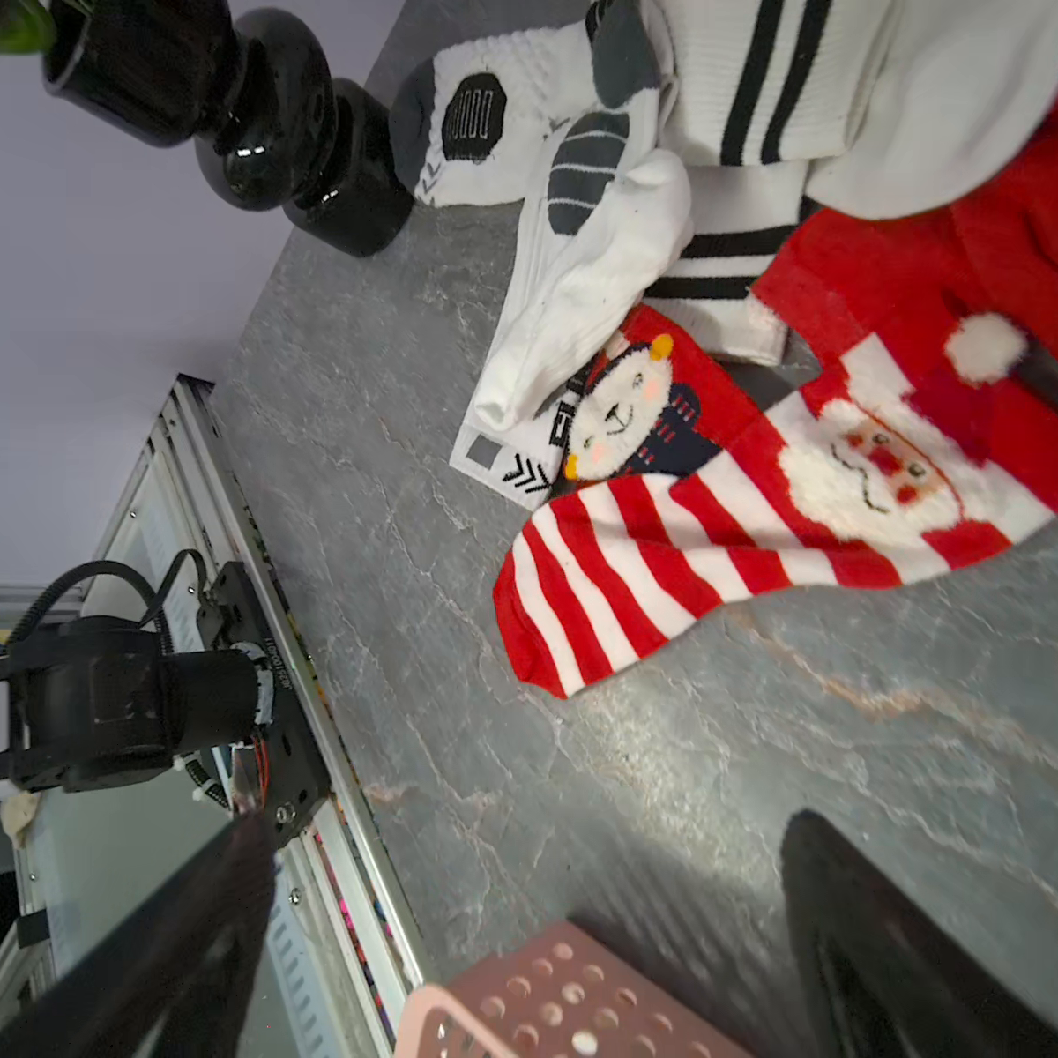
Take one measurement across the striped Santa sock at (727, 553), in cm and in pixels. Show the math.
Real size ≈ 22.2 cm
Opposite edges: (516, 672), (1024, 388)
Size in the image = sqrt((1024 - 516)^2 + (672 - 388)^2) = 582 px
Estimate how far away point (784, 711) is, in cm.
23.0
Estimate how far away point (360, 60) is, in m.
0.444
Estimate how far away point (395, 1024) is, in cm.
33.5
